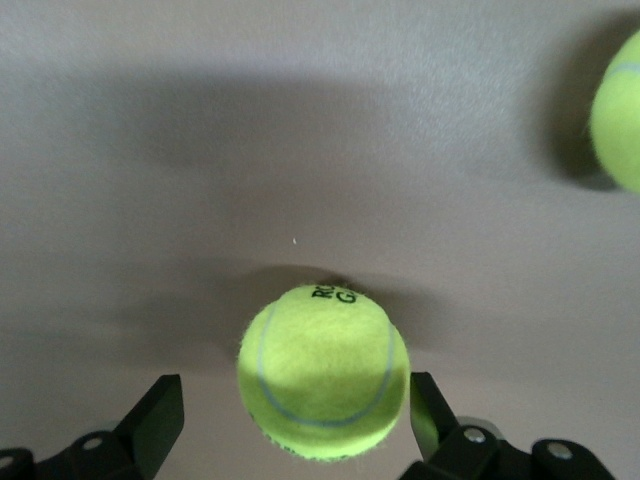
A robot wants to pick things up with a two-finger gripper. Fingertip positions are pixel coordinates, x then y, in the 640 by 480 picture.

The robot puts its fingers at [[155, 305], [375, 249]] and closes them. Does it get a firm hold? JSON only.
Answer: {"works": false, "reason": "misses"}

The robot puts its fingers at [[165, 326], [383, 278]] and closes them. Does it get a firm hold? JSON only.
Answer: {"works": false, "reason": "slips"}

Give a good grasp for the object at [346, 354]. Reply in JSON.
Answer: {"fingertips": [[217, 348], [433, 357]]}

